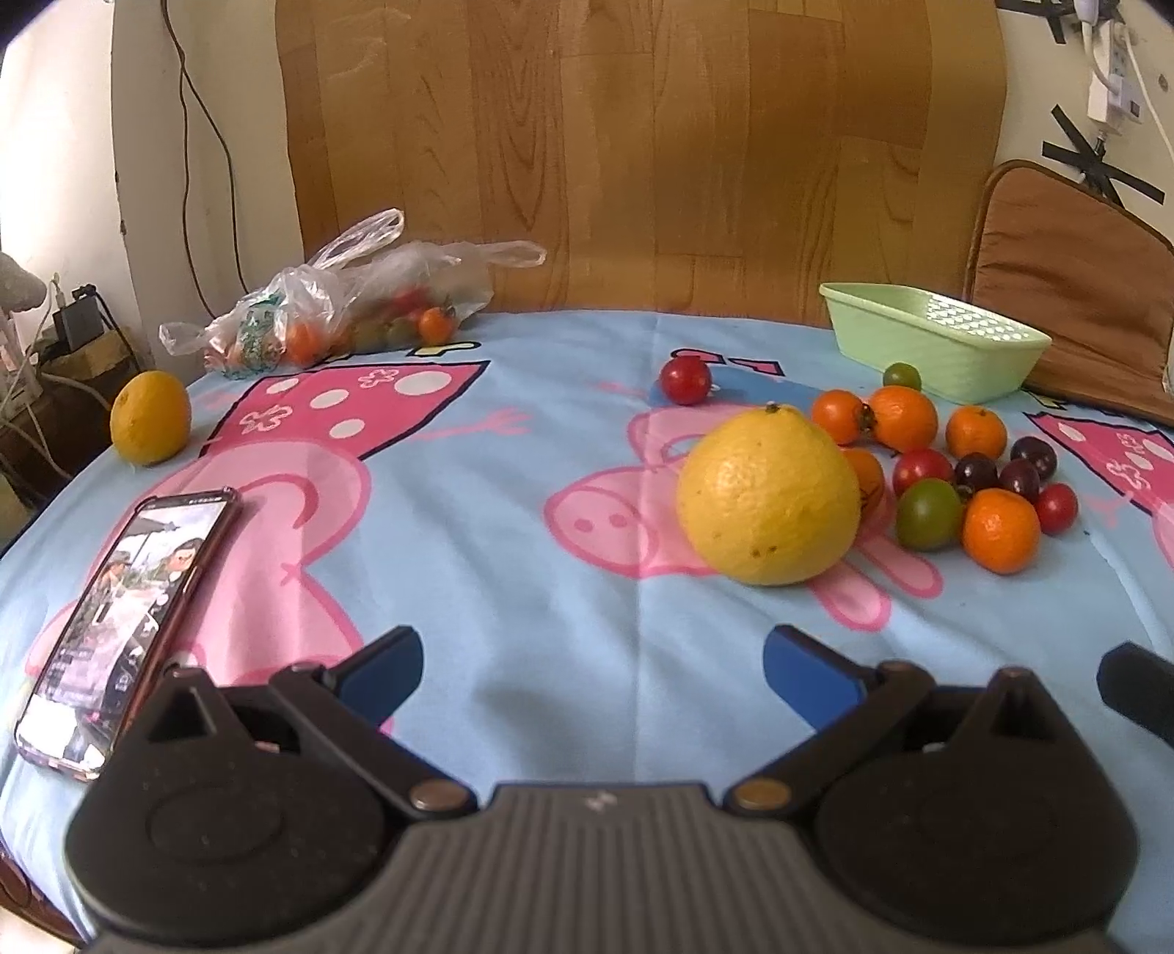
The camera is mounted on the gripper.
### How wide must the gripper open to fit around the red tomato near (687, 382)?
About 3.0 centimeters.

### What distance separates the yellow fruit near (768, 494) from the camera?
Looks like 16.4 centimeters.

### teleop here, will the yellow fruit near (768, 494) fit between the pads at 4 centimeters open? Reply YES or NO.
NO.

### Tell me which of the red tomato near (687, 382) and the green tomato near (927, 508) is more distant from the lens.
It would be the red tomato.

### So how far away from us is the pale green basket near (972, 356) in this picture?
I'd estimate 29.4 centimeters.

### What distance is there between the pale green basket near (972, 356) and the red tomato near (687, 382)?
Estimated: 20.2 centimeters.

